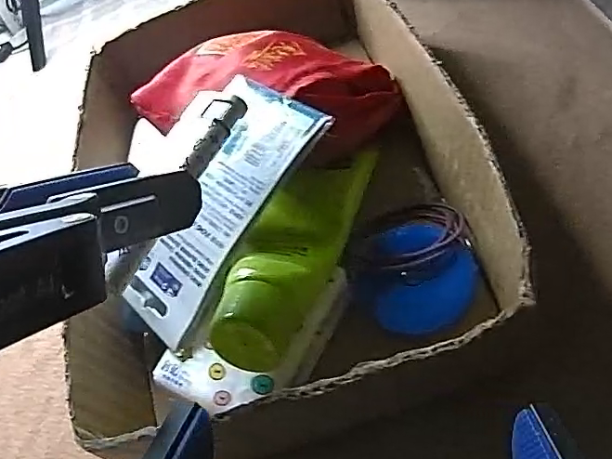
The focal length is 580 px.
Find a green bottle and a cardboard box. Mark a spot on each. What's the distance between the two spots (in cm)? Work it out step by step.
Green bottle: at (288, 254), depth ≈ 21.1 cm
Cardboard box: at (365, 375), depth ≈ 16.6 cm
Offset in the image plane ≈ 4.6 cm
Depth offset = 21.1 − 16.6 = 4.5 cm
Distance = √(offset in the image plane² + depth offset²) = √(4.6² + 4.5²) = 6.4 cm
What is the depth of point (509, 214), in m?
0.188
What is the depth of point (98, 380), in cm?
20.5
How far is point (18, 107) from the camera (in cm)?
42.7
